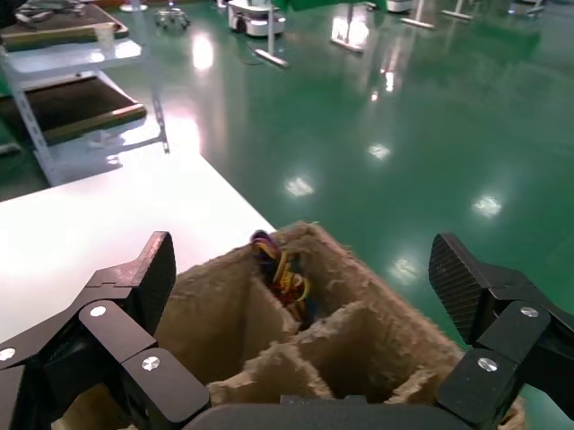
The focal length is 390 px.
The z-distance from the camera to the box @ (314, 346) is 0.35 meters.
In the real scene, the box @ (314, 346) and pixel (465, 119) are separated by 2.70 meters, point to point.
In camera coordinates, pixel (413, 160) has a depth of 2.25 meters.
As far as I can tell, pixel (88, 257) is 0.76 meters from the camera.
As far as I can tell, pixel (465, 119) is 2.66 meters from the camera.
Between pixel (381, 54) and pixel (534, 98), the more distant from the lens is pixel (381, 54).
Along the depth axis, pixel (392, 86) lies beyond pixel (474, 175) by 0.91 meters.
The actual distance between pixel (392, 86) and pixel (413, 160) is close to 1.08 meters.
